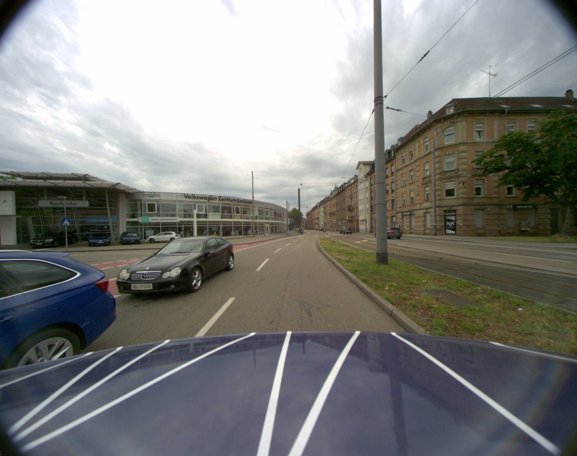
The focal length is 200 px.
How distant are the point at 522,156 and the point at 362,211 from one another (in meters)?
36.0

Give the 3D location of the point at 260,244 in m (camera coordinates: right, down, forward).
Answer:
(-3.45, 1.67, 23.71)

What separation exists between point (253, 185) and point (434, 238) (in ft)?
97.1

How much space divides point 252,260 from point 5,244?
32.3 metres

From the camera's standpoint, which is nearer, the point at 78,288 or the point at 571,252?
the point at 78,288

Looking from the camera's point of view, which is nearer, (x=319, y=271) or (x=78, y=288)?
(x=78, y=288)

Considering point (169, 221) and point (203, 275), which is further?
point (169, 221)

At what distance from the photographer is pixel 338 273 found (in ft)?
23.8

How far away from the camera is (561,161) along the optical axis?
1571 cm

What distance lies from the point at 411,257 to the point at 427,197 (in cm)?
2428

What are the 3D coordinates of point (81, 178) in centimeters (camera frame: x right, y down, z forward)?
(-3216, -803, 3125)

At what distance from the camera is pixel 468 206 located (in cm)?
2514

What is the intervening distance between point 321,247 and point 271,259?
547cm

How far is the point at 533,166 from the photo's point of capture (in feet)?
58.7

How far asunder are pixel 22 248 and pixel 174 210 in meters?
17.3

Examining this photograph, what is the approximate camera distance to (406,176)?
3418 centimetres

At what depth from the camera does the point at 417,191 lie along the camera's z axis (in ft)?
102

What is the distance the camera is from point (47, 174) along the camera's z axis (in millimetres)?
29123

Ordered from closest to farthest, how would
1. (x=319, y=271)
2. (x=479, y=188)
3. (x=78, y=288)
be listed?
(x=78, y=288) → (x=319, y=271) → (x=479, y=188)

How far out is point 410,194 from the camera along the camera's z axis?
3332 cm

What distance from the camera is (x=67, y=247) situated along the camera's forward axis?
22.3 m

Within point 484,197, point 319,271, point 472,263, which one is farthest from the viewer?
point 484,197

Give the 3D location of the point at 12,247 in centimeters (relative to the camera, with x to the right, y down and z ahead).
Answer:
(-3014, 190, 2201)
